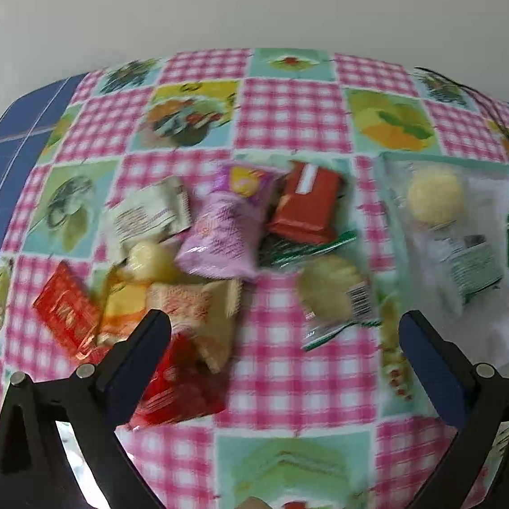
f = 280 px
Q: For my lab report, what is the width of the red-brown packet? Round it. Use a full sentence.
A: The red-brown packet measures 2 inches across.
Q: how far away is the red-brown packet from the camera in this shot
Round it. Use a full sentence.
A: The distance between the lens and the red-brown packet is 8 inches.
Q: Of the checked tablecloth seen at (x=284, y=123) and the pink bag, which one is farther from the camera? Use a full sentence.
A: Of the pink bag and the checked tablecloth, the more distant from the viewpoint is the checked tablecloth.
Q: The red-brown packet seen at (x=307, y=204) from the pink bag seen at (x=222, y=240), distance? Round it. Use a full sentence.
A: The direct distance between the red-brown packet and the pink bag works out to 3 inches.
